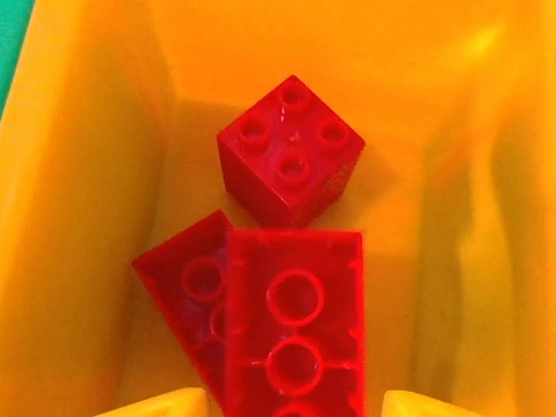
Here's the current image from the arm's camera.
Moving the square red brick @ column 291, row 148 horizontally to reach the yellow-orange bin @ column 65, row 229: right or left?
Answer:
left
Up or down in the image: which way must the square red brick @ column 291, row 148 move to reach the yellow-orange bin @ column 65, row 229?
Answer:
down
